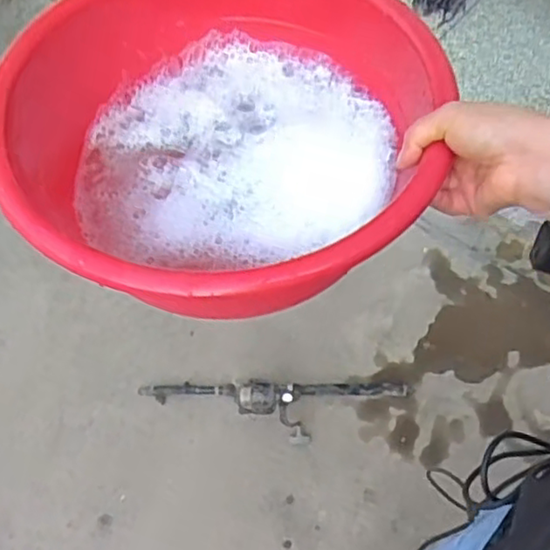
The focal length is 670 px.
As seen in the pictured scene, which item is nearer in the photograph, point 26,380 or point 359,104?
point 359,104

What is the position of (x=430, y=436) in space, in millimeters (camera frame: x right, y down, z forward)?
(304, 315, 1302)

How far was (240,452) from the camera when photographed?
129.1 cm

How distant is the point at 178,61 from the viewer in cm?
64.7

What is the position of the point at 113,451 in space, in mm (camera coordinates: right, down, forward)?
(-318, 349, 1308)

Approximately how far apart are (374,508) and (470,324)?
455mm

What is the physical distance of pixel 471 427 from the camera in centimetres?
130.2

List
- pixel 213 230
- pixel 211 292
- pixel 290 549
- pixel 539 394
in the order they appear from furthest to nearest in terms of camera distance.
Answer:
pixel 539 394 > pixel 290 549 > pixel 213 230 > pixel 211 292

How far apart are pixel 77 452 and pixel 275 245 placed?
93.3 cm

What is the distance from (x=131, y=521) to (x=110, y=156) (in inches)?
33.91

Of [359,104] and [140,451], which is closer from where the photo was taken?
[359,104]

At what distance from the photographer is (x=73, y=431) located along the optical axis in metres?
1.34

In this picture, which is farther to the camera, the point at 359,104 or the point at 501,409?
the point at 501,409

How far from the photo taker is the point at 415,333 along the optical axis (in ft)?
4.69

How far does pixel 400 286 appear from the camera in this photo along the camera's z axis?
1482mm

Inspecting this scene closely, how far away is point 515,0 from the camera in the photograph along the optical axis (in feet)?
5.47

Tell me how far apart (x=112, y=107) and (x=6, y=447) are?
94.3 centimetres

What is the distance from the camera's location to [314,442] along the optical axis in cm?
130.0

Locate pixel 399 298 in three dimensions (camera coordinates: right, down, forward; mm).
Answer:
(272, 52, 1467)

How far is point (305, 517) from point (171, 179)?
854 mm

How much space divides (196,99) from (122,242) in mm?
158

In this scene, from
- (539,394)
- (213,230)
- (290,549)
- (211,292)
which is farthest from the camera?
(539,394)

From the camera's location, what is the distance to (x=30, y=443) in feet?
4.37
